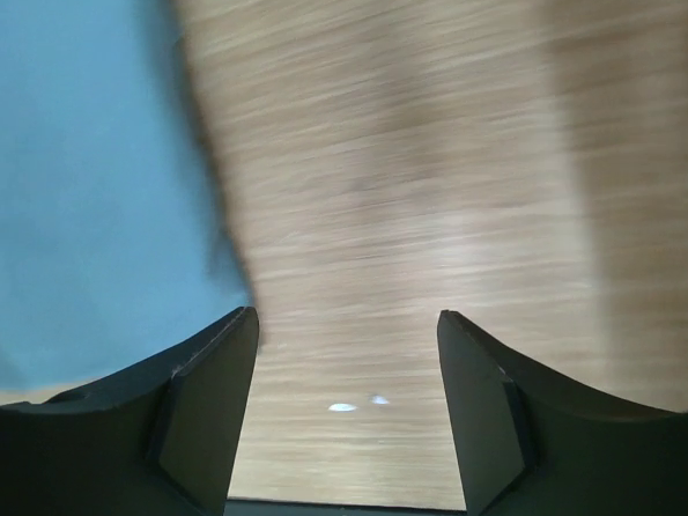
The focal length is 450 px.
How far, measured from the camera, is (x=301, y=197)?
266 mm

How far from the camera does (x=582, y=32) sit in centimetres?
20.1

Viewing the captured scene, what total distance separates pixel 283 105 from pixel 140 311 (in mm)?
180

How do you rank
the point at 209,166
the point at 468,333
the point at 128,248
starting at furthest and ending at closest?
the point at 128,248 > the point at 209,166 > the point at 468,333

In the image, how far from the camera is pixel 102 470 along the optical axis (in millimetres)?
61

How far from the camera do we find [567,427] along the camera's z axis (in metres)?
0.06

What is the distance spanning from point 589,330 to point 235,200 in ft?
0.72

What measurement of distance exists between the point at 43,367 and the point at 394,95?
325 millimetres

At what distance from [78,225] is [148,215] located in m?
0.06

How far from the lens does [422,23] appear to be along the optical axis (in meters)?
0.22

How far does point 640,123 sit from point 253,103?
0.20 metres

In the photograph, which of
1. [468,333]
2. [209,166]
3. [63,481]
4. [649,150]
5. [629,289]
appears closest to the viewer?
[63,481]

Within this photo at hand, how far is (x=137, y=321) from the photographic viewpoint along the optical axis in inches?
12.71

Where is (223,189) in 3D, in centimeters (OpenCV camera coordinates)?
(-7.3, -4.2, 27.8)

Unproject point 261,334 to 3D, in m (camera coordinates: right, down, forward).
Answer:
(-0.056, 0.053, 0.312)

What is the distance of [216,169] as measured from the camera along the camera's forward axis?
0.28m

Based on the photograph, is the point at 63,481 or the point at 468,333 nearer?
the point at 63,481

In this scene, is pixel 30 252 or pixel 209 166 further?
pixel 30 252

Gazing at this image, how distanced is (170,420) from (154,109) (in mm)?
235

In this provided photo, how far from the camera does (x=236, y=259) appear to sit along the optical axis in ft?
0.96

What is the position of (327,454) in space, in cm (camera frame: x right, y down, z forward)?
(-1.2, 14.7, 33.7)

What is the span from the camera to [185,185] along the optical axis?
282mm

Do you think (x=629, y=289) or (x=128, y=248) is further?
(x=128, y=248)
